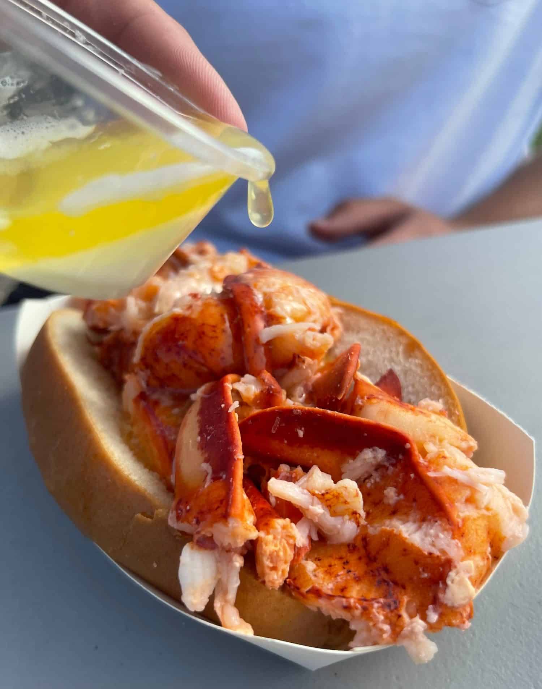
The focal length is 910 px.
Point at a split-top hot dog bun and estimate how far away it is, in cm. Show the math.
Pixel: (269, 597)
Edges: (25, 387), (500, 552)
Size in pixels = √((500 - 25)² + (552 - 387)²) = 503 px
Actual size ≈ 11.7 cm
Distance from the camera = focal length · actual size / size in pixels = 910 · 11.7 / 503 = 21.2 cm
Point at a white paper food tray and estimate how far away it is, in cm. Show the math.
Pixel: (478, 417)
Edges: (19, 367), (527, 504)
Size in pixels = √((527 - 19)² + (504 - 367)²) = 526 px
Actual size ≈ 13.7 cm
Distance from the camera = focal length · actual size / size in pixels = 910 · 13.7 / 526 = 23.7 cm
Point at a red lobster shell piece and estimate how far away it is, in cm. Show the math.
Pixel: (344, 450)
Edges: (249, 417), (456, 507)
Size in pixels = √((456 - 249)² + (507 - 417)²) = 226 px
Actual size ≈ 5.2 cm
Distance from the camera = focal length · actual size / size in pixels = 910 · 5.2 / 226 = 20.9 cm
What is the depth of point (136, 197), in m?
0.199
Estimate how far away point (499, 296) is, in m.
0.350
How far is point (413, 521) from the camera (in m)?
0.199
